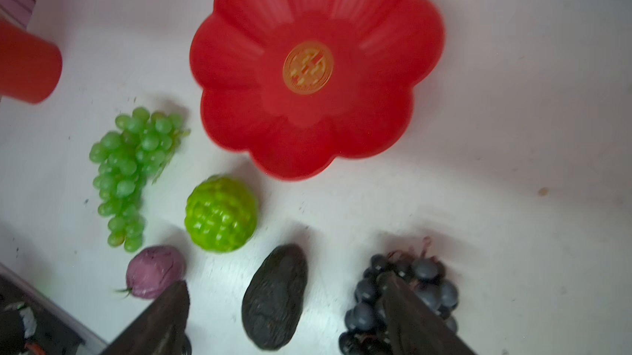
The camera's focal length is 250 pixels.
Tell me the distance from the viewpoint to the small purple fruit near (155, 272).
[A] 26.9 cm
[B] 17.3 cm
A
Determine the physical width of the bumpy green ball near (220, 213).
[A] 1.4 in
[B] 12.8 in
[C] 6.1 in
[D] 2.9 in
D
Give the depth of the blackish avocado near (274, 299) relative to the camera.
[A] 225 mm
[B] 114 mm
A
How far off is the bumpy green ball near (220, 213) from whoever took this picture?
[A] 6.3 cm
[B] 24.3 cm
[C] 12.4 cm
B
